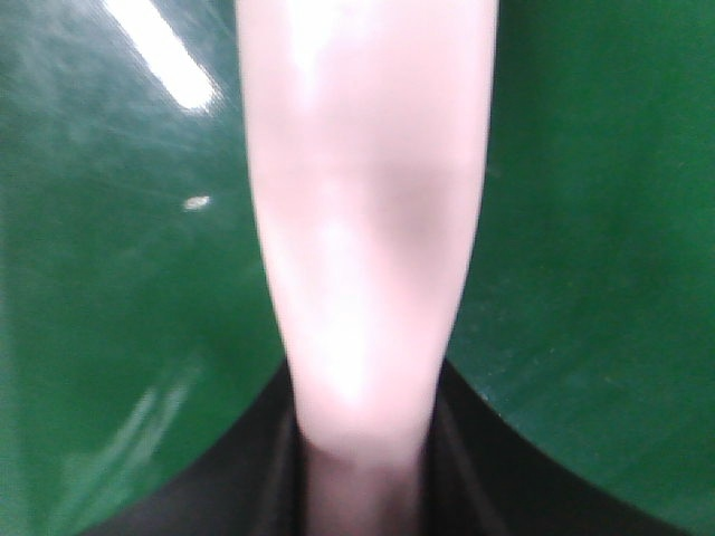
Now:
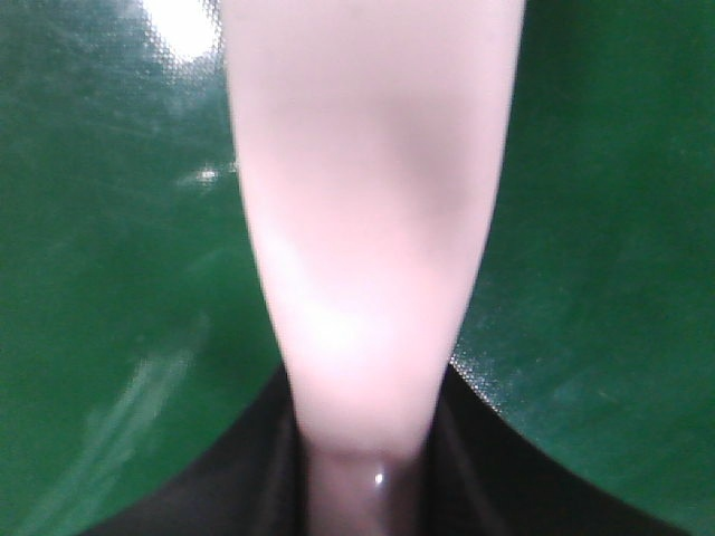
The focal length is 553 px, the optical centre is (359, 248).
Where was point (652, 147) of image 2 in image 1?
[642, 158]
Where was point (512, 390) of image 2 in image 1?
[529, 378]
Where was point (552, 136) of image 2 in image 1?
[556, 150]
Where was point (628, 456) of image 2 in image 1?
[636, 438]
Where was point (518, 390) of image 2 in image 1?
[535, 378]
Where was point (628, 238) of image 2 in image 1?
[625, 237]
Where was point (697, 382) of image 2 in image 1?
[694, 367]
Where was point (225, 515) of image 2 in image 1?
on the gripper
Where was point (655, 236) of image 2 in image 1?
[649, 234]
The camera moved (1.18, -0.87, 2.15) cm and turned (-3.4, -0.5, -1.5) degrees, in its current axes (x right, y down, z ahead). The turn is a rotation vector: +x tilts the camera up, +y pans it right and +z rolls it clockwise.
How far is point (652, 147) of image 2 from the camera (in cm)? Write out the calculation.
Same point in image 1: (642, 158)
Lens distortion: small
Without the rotation = (642, 158) rotated by (3.4, 0.5, 1.5) degrees = (654, 131)
Shift in y = 131 - 147 = -16 px
Pixels from centre = 131 - 248 = -117 px
Depth = (focal length · move down - pixels from centre · move ahead) / shift = (553 · (-0.87) - (-117) · 2.15) / (-16) = (-481.11 - (-251.55)) / (-16) = -229.56 / (-16) = 14.3 cm
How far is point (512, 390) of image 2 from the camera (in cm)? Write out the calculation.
Same point in image 1: (529, 378)
Lens distortion: small
Without the rotation = (529, 378) rotated by (3.4, 0.5, 1.5) degrees = (529, 349)
Shift in y = 349 - 390 = -41 px
Pixels from centre = 349 - 248 = 101 px
Depth = (focal length · move down - pixels from centre · move ahead) / shift = (553 · (-0.87) - 101 · 2.15) / (-41) = (-481.11 - 217.15) / (-41) = -698.26 / (-41) = 17.0 cm
